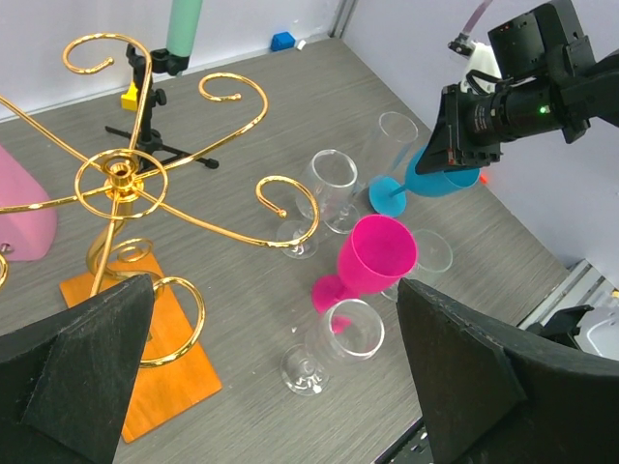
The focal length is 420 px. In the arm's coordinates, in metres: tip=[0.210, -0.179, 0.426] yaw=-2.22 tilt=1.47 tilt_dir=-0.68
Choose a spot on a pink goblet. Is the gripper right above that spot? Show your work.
Pink goblet: at (379, 248)
Where the gripper would land: (199, 442)
Offset right in the image ≈ 0.198 m
Offset up in the image ≈ 0.212 m
Image right, in the arm's axes = (cos(yaw), sin(yaw)) = (cos(-2.22), sin(-2.22)) = (-0.605, -0.797)
Image up, in the arm's axes = (-sin(yaw), cos(yaw)) = (0.797, -0.605)
Move = offset right × image right + offset up × image up = 0.198 × (-0.605, -0.797) + 0.212 × (0.797, -0.605) = (0.049, -0.286) m
Target = tip + move = (0.210, -0.179) + (0.049, -0.286) = (0.259, -0.465) m
Length of the move = √(0.049² + (-0.286)²) = 0.290 m
Lined up (within 0.02 m)? 0.290 ≥ 0.02, so no
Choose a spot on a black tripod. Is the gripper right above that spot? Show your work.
Black tripod: at (168, 63)
Where the gripper would land: (199, 442)
Offset right in the image ≈ -0.090 m
Offset up in the image ≈ 0.388 m
Image right, in the arm's axes = (cos(yaw), sin(yaw)) = (cos(-2.22), sin(-2.22)) = (-0.605, -0.797)
Image up, in the arm's axes = (-sin(yaw), cos(yaw)) = (0.797, -0.605)
Move = offset right × image right + offset up × image up = -0.090 × (-0.605, -0.797) + 0.388 × (0.797, -0.605) = (0.364, -0.163) m
Target = tip + move = (0.210, -0.179) + (0.364, -0.163) = (0.574, -0.342) m
Length of the move = √(0.364² + (-0.163)²) = 0.399 m
Lined up (within 0.02 m)? 0.399 ≥ 0.02, so no
